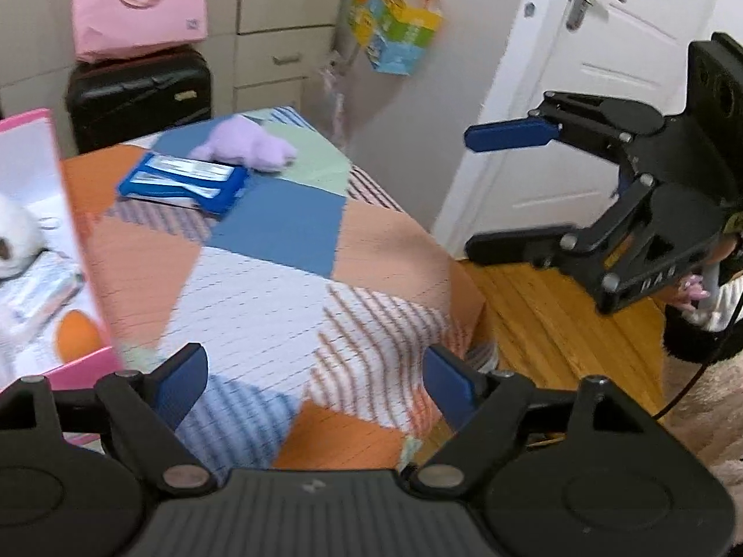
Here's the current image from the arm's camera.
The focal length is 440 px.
If I exchange the positions of the white plush at (0, 234) and the purple plush at (248, 144), which way does the white plush at (0, 234) travel in this photo, left or right?
right

To bring the camera into contact with one of the white plush at (0, 234) or the purple plush at (248, 144), which needs less travel?
the white plush

If a finger tracing straight across the picture must touch the purple plush at (248, 144) before the white plush at (0, 234), does it start from the left or right?
right

